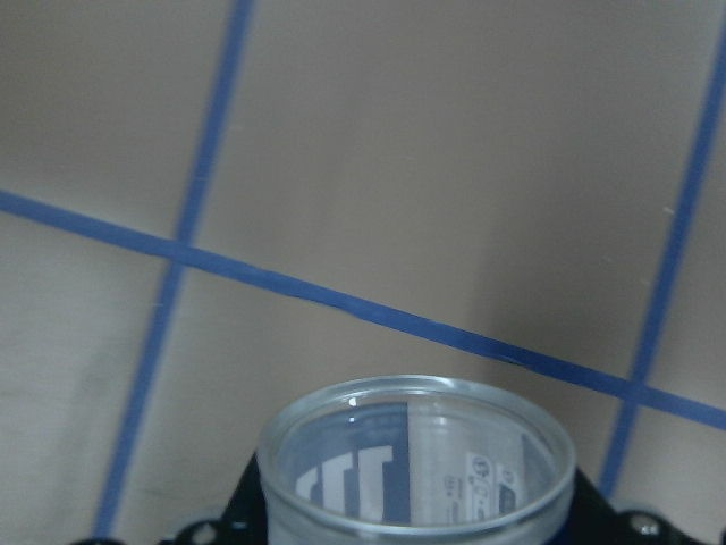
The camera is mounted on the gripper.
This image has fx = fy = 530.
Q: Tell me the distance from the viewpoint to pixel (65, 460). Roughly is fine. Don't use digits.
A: Twenty-six centimetres.
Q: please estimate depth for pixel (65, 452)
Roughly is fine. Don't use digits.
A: Twenty-six centimetres.
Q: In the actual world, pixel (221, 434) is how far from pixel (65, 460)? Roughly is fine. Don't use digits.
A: Eight centimetres.
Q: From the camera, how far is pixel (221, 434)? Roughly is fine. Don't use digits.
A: Twenty-six centimetres.
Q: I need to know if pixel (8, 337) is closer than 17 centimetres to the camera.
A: No.
